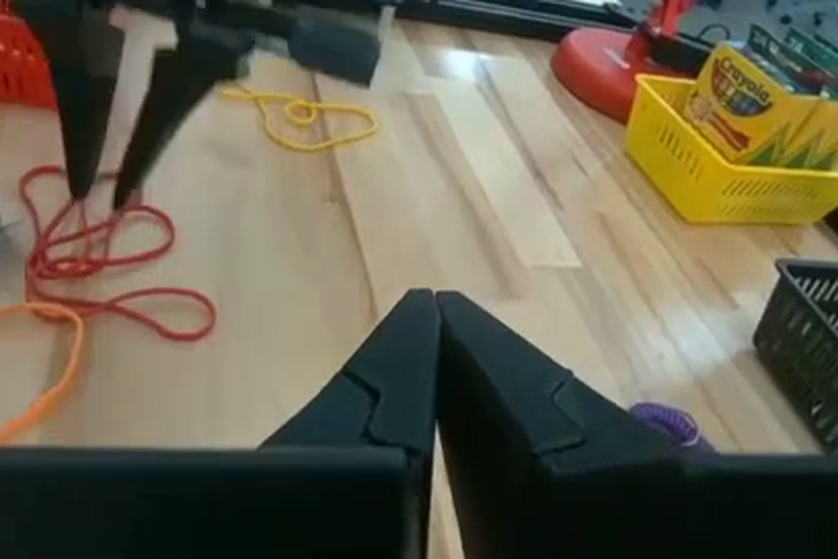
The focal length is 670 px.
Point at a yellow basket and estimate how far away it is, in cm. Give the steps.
Location: (717, 190)
Edge pixels: (629, 124), (829, 210)
Size in pixels = √((829 - 629)² + (210 - 124)²) = 218 px
Actual size ≈ 15.3 cm
Distance from the camera = focal length × actual size / size in pixels = 670 × 15.3 / 218 = 47.0 cm
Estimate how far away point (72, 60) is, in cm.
24.4
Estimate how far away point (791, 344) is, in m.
0.34
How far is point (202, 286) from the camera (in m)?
0.30
